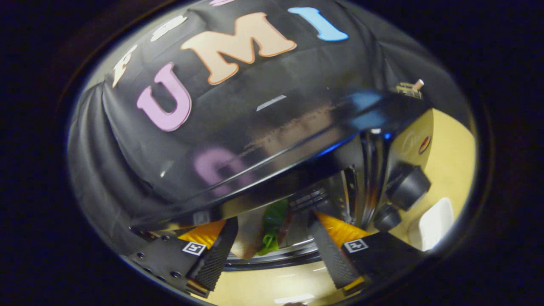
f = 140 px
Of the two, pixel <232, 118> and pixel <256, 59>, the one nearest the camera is pixel <256, 59>.
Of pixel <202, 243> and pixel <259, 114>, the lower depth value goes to pixel <202, 243>.
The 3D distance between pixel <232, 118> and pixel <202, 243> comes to 19 inches.
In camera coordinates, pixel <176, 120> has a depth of 18 inches.
